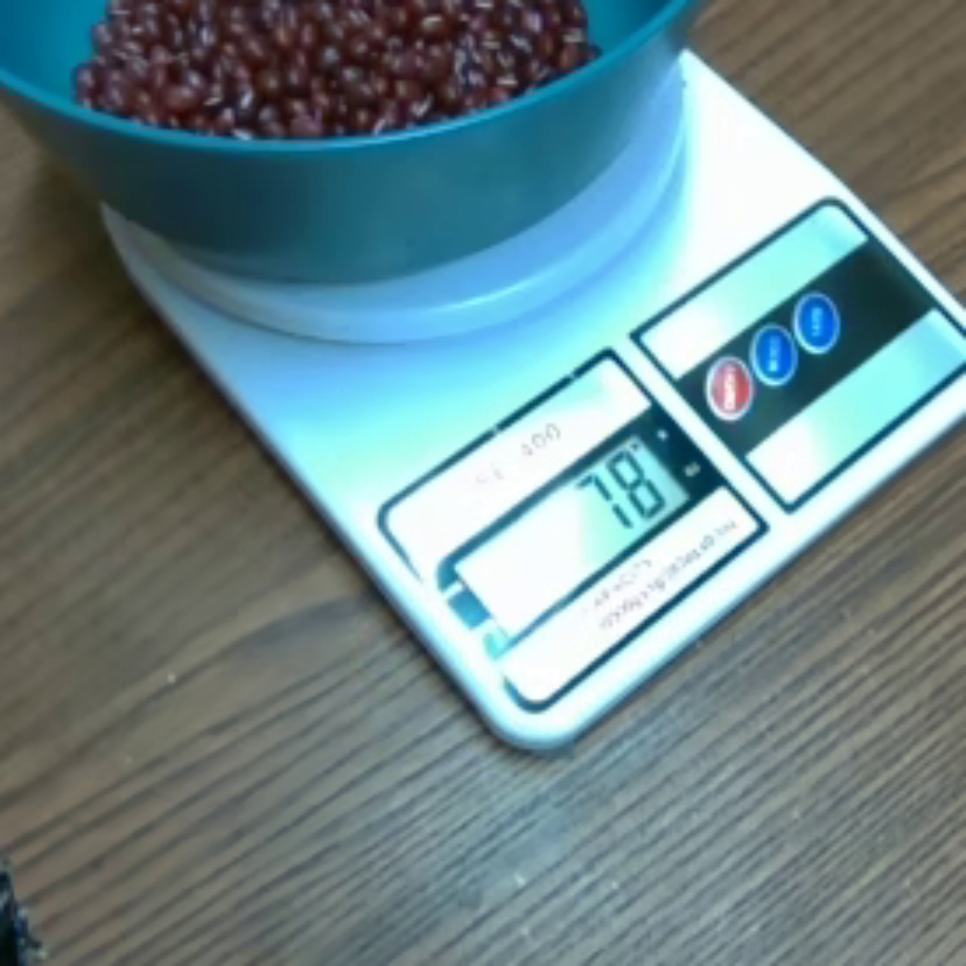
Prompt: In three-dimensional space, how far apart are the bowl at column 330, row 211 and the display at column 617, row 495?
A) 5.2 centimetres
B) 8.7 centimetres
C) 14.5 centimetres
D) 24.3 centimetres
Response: B

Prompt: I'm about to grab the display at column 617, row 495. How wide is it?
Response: 2.0 centimetres

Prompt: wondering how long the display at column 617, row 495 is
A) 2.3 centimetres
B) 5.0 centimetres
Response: B

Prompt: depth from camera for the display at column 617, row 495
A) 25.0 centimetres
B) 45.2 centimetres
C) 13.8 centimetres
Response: A

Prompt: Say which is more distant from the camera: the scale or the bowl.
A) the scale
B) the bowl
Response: A

